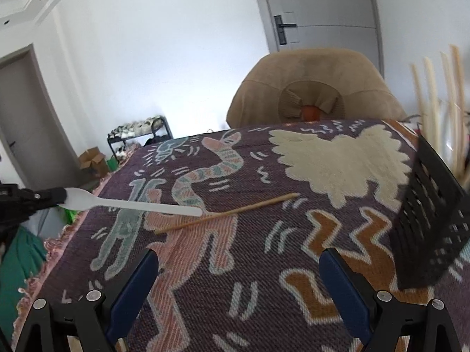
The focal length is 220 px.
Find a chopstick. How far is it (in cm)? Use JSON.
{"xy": [289, 196], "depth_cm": 27.6}
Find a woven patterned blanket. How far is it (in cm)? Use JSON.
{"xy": [238, 321], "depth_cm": 16.6}
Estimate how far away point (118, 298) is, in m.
0.068
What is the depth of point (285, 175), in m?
0.316
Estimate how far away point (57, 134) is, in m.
1.818
